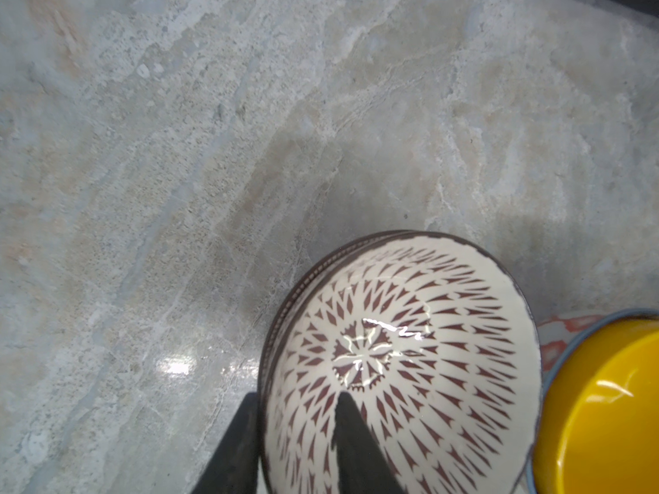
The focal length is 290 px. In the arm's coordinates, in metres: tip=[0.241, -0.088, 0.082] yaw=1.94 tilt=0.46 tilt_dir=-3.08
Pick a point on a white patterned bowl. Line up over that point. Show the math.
White patterned bowl: pixel (402, 324)
Spot straight below the gripper: (276, 331)
Error right in the picture: about 0.056 m
Error up in the picture: about 0.014 m
Picture right, in the arm's axes = (cos(yaw), sin(yaw)) = (cos(1.94), sin(1.94)) = (-0.361, 0.933)
Picture up, in the arm's axes = (-sin(yaw), cos(yaw)) = (-0.933, -0.361)
Move = error right * picture right + error up * picture up = 0.056 * (-0.361, 0.933) + 0.014 * (-0.933, -0.361) = (-0.033, 0.047) m
Goal = tip + move = (0.241, -0.088) + (-0.033, 0.047) = (0.208, -0.041) m
Length of the move = sqrt((-0.033)^2 + 0.047^2) = 0.057 m
Already lined up (within 0.02 m)? 0.057 >= 0.02, so no
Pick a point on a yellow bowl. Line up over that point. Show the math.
Yellow bowl: pixel (629, 432)
Spot straight below the gripper: (276, 331)
Error right in the picture: about 0.191 m
Error up in the picture: about -0.049 m
Picture right, in the arm's axes = (cos(yaw), sin(yaw)) = (cos(1.94), sin(1.94)) = (-0.361, 0.933)
Picture up, in the arm's axes = (-sin(yaw), cos(yaw)) = (-0.933, -0.361)
Move = error right * picture right + error up * picture up = 0.191 * (-0.361, 0.933) + (-0.049) * (-0.933, -0.361) = (-0.023, 0.196) m
Goal = tip + move = (0.241, -0.088) + (-0.023, 0.196) = (0.218, 0.108) m
Length of the move = sqrt((-0.023)^2 + 0.196^2) = 0.197 m
Already lined up (within 0.02 m)? 0.197 >= 0.02, so no
